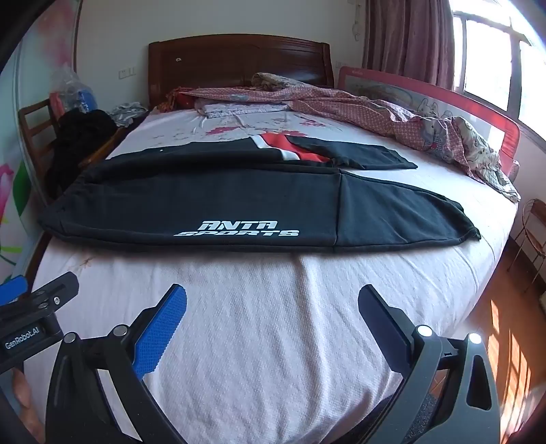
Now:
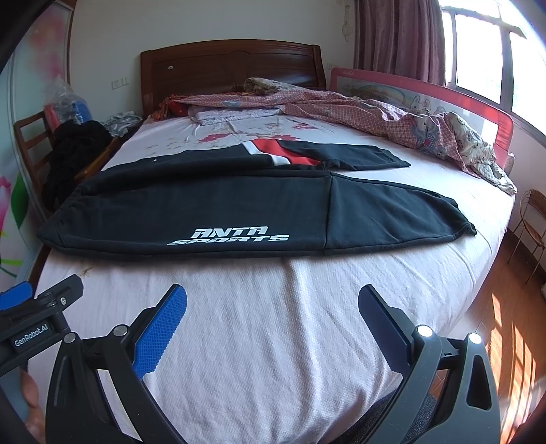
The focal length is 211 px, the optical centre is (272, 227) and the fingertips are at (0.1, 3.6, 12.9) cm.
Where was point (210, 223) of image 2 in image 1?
[218, 216]
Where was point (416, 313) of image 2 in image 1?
[423, 314]
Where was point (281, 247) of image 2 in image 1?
[291, 242]
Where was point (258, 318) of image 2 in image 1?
[267, 314]
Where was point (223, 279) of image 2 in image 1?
[231, 273]
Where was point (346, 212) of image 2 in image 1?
[356, 210]
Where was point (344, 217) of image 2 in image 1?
[354, 215]
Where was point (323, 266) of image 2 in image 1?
[333, 264]
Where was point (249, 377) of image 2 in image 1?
[257, 374]
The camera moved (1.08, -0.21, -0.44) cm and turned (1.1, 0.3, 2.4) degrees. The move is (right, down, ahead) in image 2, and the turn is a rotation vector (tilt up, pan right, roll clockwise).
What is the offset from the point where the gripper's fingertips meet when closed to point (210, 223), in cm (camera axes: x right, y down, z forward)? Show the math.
Same point in image 1: (218, 216)
Lens distortion: small
With the camera's turn undone = (218, 216) rotated by (-1.1, -0.3, -2.4) degrees = (217, 222)
Shift in x = 217 - 210 = 7 px, too small to triangulate
Depth ~ 27.0 cm
Right of the camera ~ -8.2 cm
Down from the camera ~ -0.6 cm
From the fingertips = (right, down, depth) - fingertips = (-8.2, -0.6, 27.0) - (0.1, 3.6, 12.9) = (-8.3, -4.2, 14.1) cm
Between the fingers? no
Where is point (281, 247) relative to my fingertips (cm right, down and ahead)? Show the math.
Same point in image 1: (291, 242)
Lens distortion: small
With the camera's turn undone = (291, 242) rotated by (-1.1, -0.3, -2.4) degrees = (291, 245)
Shift in x = 291 - 281 = 10 px
Pixels from centre = 291 - 272 = 19 px
Depth = (focal length * move right - pixels from centre * move ahead) / shift = (211 * 1.08 - 19 * (-0.44)) / 10 = (227.88 - (-8.36)) / 10 = 236.24 / 10 = 23.6 cm
Right of the camera = (x - centre x) * depth / focal length = (281 - 272) * 23.6 / 211 = 1.0 cm
Down from the camera = (y - centre y) * depth / focal length = (247 - 227) * 23.6 / 211 = 2.2 cm
From the fingertips = (right, down, depth) - fingertips = (1.0, 2.2, 23.6) - (0.1, 3.6, 12.9) = (0.9, -1.4, 10.7) cm
Between the fingers? no
